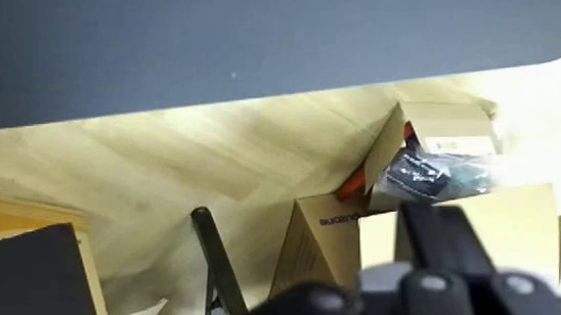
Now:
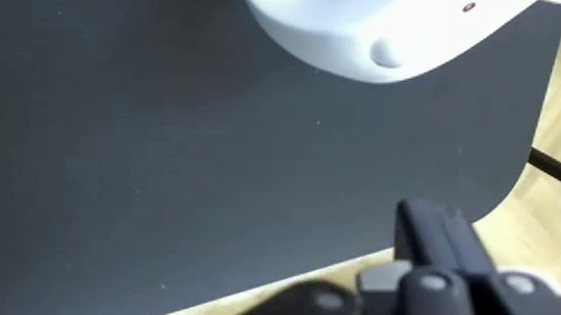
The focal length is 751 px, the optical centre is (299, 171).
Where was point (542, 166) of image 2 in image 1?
out of view
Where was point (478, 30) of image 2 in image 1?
out of view
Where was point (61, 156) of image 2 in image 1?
out of view
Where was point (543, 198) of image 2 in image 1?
out of view
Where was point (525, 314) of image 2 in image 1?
on the gripper
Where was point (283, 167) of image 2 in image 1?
out of view
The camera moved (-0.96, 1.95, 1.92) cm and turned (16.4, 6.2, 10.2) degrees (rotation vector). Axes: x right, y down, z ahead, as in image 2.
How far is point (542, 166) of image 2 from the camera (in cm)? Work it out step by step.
Same point in image 1: out of view, so can't triangulate
Depth ≈ 112.2 cm
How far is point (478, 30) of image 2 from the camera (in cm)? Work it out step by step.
Same point in image 1: out of view, so can't triangulate
Depth ≈ 23.7 cm
